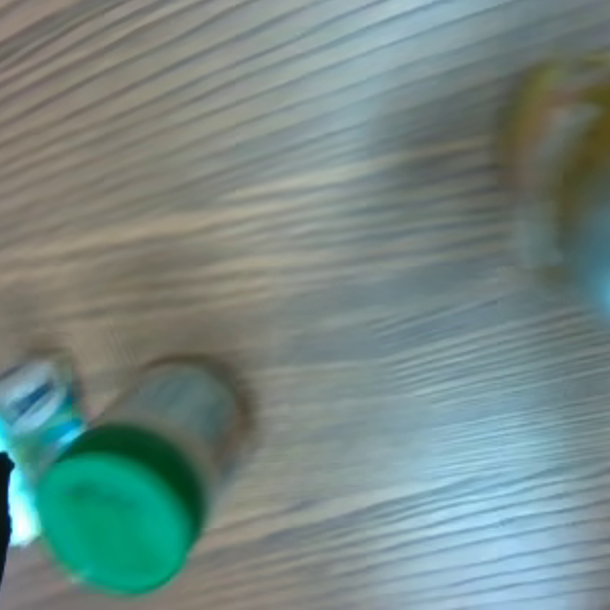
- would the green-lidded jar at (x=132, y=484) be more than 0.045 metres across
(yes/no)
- yes
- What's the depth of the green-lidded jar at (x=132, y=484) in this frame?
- Around 25.0 centimetres.
